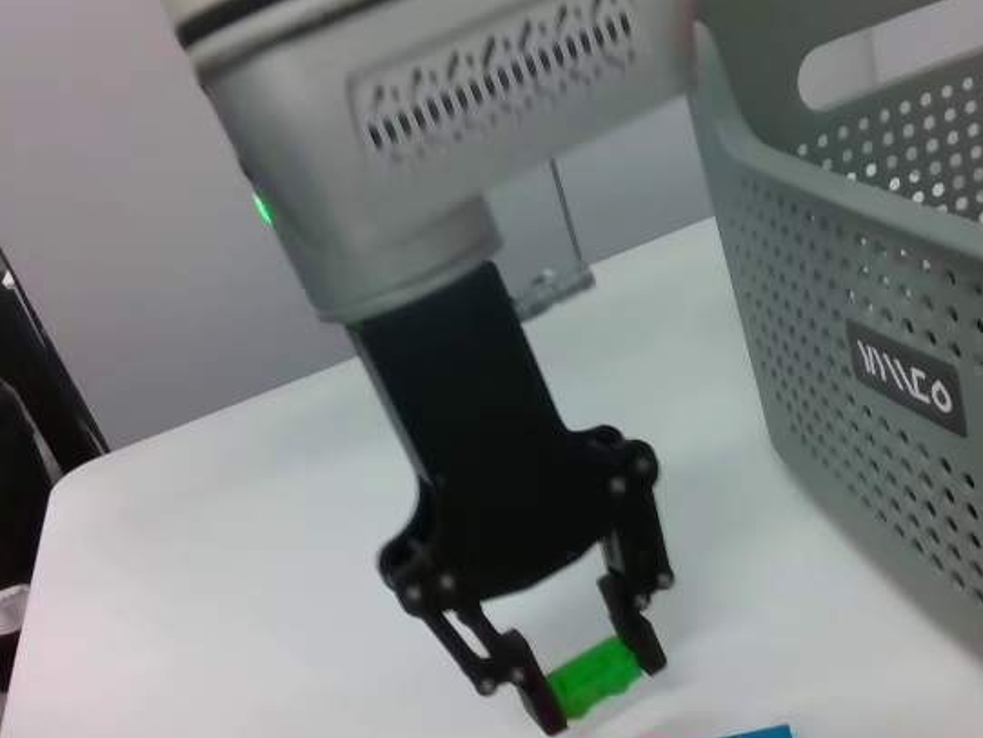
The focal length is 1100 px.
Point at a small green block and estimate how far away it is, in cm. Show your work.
Pixel: (593, 675)
Endpoints: (559, 699), (632, 654)
Size in pixels = √((632 − 559)² + (699 − 654)²) = 86 px
True size ≈ 2.7 cm
Distance = focal length × true size / size in pixels = 1100 × 2.7 / 86 = 34.5 cm
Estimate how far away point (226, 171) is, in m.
0.766
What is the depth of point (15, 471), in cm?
193.3
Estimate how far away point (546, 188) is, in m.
0.807
